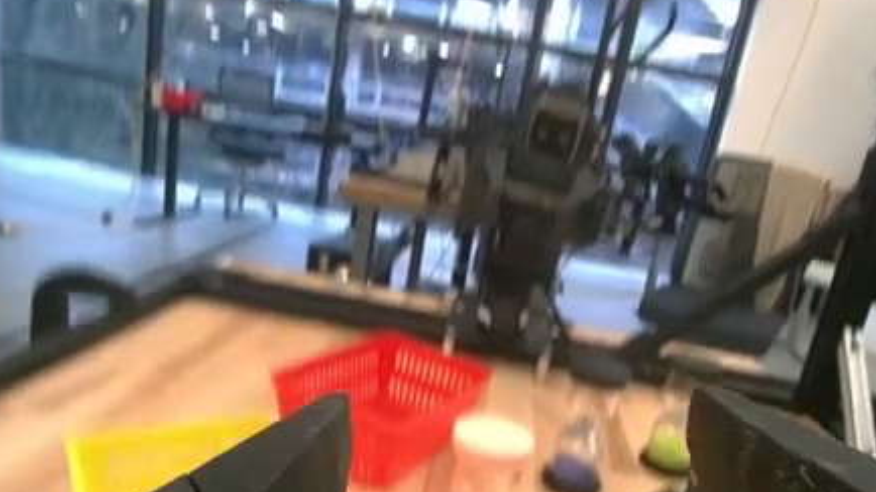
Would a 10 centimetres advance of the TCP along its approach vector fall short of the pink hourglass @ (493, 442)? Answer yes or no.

yes

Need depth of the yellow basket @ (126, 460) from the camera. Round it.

Approximately 35 centimetres.

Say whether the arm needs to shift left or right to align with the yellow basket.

Confirmed: left.

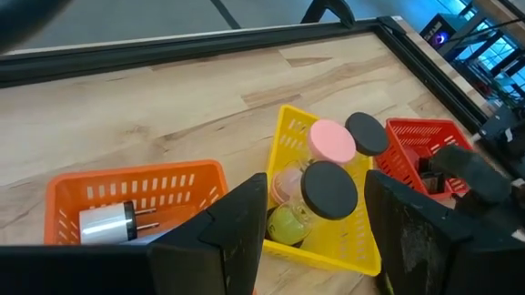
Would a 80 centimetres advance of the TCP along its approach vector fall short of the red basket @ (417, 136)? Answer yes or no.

no

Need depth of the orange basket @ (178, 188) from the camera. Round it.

Approximately 24 centimetres.

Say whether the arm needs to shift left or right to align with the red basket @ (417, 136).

Confirmed: right.

